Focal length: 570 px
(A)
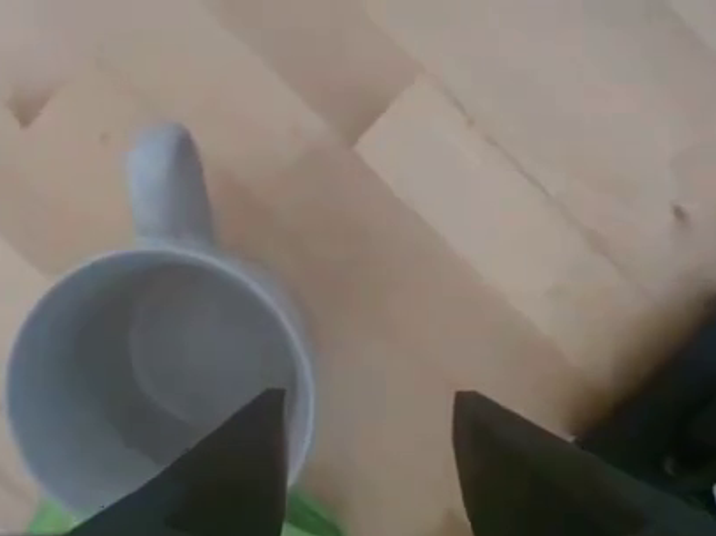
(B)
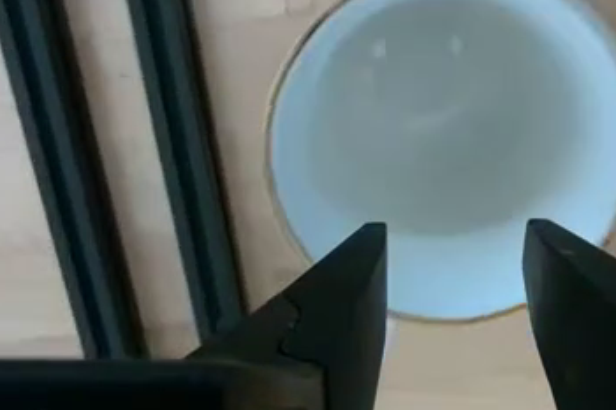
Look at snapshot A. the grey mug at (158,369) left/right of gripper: left
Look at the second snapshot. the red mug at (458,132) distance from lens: 24.2 cm
